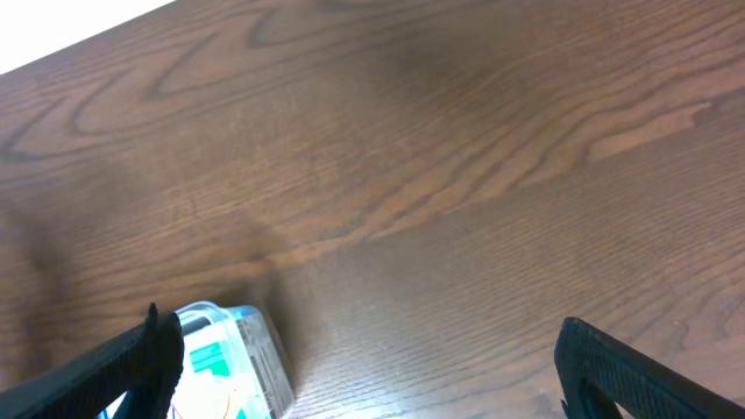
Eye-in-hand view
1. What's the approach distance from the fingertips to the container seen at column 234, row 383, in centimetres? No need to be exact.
15 cm
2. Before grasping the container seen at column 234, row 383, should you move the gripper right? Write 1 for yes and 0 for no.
0
